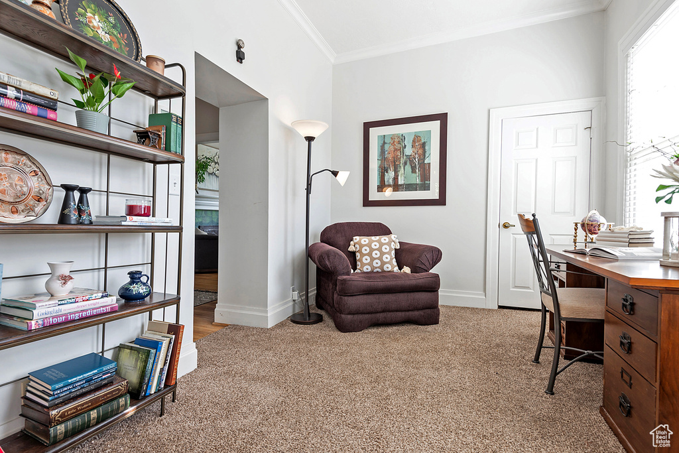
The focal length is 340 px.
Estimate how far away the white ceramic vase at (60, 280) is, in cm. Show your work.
Opposite edges: (59, 261), (59, 295)
Real span ≈ 12.5 cm
Span in pixels = 295 - 261 = 34 px
Distance from the camera = focal length · real span / span in pixels = 340 · 12.5 / 34 = 125.0 cm
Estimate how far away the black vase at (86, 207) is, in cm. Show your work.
Opposite edges: (84, 186), (85, 224)
Real span ≈ 14.1 cm
Span in pixels = √((85 - 84)² + (224 - 186)²) = 38 px
Distance from the camera = focal length · real span / span in pixels = 340 · 14.1 / 38 = 126.2 cm
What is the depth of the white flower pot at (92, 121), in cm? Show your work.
Opposite edges: (75, 117), (108, 122)
Real span ≈ 12.4 cm
Span in pixels = √((108 - 75)² + (122 - 117)²) = 33 px
Distance from the camera = focal length · real span / span in pixels = 340 · 12.4 / 33 = 127.8 cm
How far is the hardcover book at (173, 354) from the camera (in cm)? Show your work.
Opposite edges: (170, 322), (160, 388)
Real span ≈ 30.5 cm
Span in pixels = √((170 - 160)² + (388 - 322)²) = 67 px
Distance from the camera = focal length · real span / span in pixels = 340 · 30.5 / 67 = 154.8 cm
